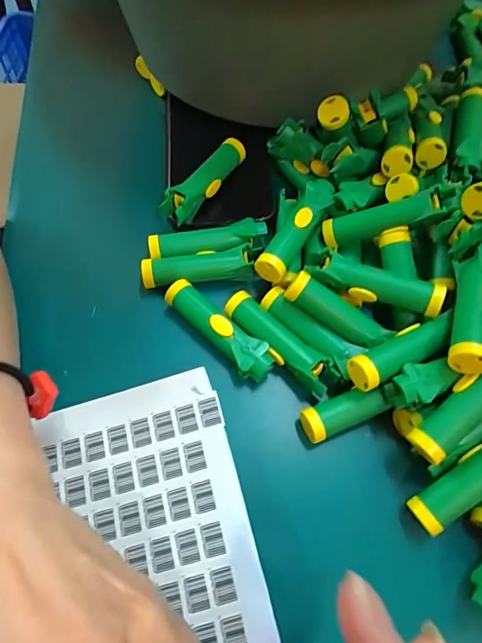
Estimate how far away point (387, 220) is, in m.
0.258
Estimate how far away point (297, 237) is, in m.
0.265
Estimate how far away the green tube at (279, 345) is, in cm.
25.7
